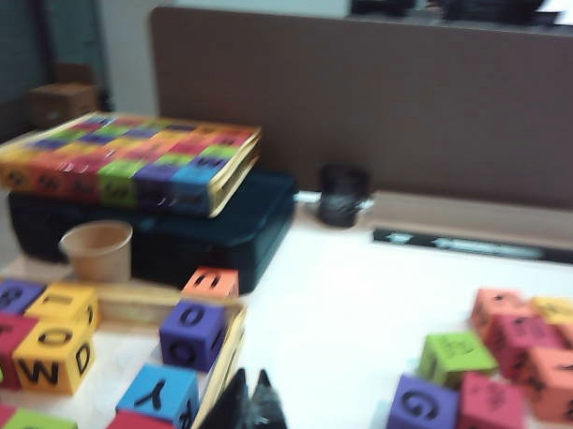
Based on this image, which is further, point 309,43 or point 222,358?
point 309,43

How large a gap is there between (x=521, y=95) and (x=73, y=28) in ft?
10.138

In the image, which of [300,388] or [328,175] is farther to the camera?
[328,175]

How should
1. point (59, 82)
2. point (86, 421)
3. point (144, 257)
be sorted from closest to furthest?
point (86, 421), point (144, 257), point (59, 82)

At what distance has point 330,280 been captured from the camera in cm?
61.0

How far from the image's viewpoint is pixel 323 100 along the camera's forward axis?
745 mm

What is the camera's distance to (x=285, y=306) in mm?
552

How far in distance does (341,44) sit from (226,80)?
0.687ft

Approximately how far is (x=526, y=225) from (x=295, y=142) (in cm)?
43.8

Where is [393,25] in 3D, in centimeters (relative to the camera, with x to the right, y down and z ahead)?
(16.9, -29.9, 67.5)

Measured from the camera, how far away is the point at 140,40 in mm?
3033

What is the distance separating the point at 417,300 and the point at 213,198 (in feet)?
1.012

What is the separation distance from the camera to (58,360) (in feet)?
1.294

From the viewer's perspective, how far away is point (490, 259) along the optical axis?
681 millimetres

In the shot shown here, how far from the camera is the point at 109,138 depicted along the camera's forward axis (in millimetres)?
703

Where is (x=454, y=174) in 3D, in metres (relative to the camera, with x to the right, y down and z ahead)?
(0.305, -0.073, 0.773)

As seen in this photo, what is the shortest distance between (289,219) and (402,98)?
282 millimetres

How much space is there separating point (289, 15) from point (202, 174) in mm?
315

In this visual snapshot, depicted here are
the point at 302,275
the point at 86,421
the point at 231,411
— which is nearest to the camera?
the point at 231,411

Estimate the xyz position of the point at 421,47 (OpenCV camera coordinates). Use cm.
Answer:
(21.6, -26.8, 68.2)

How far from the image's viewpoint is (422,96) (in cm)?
71.8

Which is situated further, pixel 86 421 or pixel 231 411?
pixel 86 421

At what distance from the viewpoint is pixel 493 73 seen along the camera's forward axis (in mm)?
685
